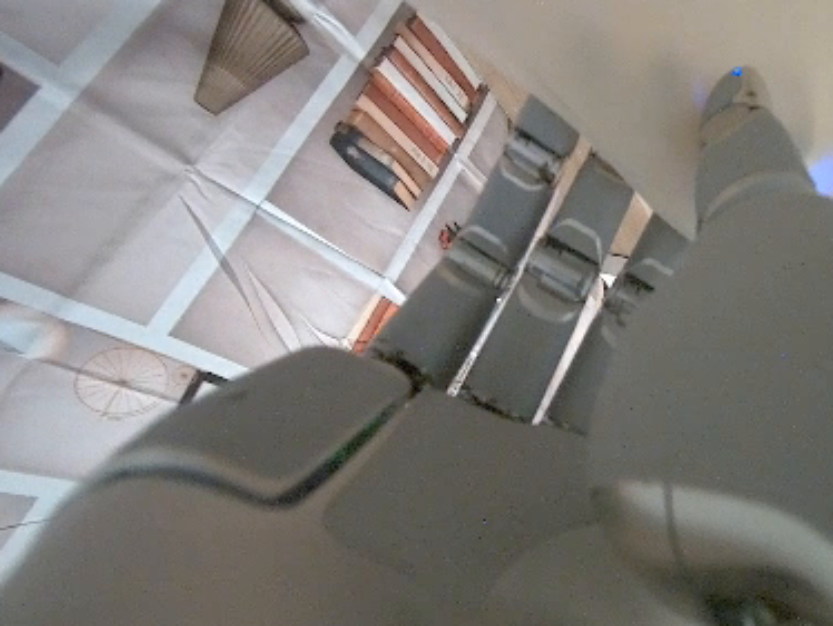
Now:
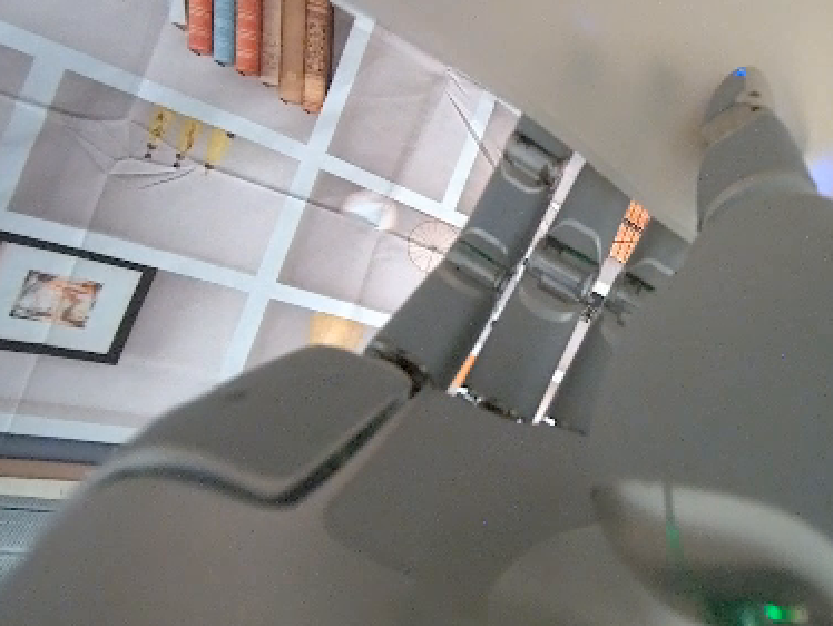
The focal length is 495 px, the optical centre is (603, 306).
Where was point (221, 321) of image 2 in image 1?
out of view
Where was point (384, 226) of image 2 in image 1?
[36, 352]
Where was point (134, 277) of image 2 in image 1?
out of view
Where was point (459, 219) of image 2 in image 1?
[173, 347]
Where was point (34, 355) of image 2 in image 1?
out of view
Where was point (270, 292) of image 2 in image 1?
out of view
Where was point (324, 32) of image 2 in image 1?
out of view
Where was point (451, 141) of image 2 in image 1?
[175, 252]
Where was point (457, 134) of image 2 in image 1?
[188, 245]
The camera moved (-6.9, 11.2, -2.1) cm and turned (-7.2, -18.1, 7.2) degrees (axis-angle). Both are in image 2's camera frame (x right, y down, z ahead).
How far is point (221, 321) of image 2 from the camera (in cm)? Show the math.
Same point in image 1: out of view, so can't triangulate
Depth ≈ 51.0 cm
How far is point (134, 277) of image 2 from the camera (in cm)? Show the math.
Same point in image 1: out of view, so can't triangulate
Depth ≈ 46.9 cm
